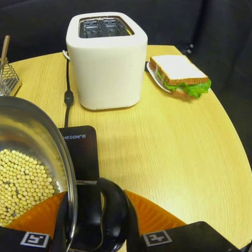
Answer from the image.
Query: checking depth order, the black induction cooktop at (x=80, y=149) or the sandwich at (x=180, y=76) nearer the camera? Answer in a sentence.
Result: The black induction cooktop at (x=80, y=149) and the sandwich at (x=180, y=76) differ in depth, and the closer of them is the black induction cooktop.
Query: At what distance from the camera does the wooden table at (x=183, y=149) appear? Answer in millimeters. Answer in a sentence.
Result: The wooden table at (x=183, y=149) has a depth from the camera of 272 millimeters.
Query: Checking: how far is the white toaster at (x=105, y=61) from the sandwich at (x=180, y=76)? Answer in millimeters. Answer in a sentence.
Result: Going straight from the white toaster at (x=105, y=61) to the sandwich at (x=180, y=76) covers 169 millimeters.
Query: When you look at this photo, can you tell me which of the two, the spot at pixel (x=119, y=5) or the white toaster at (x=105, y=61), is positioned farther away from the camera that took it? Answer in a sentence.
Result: As for the spot at pixel (x=119, y=5) and the white toaster at (x=105, y=61), the farther away is the spot at pixel (x=119, y=5).
